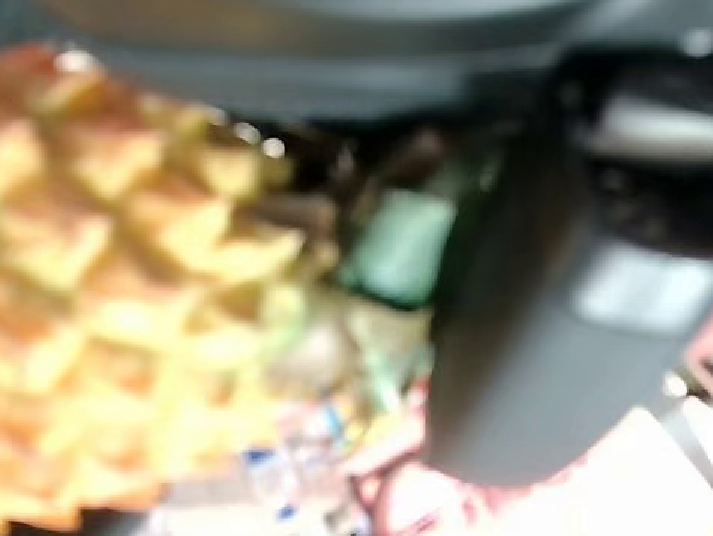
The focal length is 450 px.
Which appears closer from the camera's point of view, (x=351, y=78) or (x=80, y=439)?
(x=351, y=78)

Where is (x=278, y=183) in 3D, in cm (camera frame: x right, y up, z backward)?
(-1.5, 1.7, -9.4)

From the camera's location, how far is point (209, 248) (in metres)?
0.088

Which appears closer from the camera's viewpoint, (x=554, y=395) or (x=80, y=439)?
(x=554, y=395)

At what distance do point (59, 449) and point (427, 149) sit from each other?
9.4cm

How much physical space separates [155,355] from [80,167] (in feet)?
0.114

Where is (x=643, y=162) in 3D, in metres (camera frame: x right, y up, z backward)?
(0.034, 0.013, -0.051)

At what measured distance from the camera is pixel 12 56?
0.091 m

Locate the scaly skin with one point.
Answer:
[83,314]

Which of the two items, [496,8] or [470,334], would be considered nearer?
[496,8]

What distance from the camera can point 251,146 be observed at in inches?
3.68

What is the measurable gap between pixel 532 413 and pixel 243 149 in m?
0.071

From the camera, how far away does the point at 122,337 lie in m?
0.086

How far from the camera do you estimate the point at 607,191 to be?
1.92 inches

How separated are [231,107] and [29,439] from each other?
0.080 m

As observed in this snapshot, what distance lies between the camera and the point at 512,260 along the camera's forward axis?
0.060 m

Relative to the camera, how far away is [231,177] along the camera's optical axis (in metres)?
0.091

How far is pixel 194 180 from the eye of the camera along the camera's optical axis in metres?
0.089
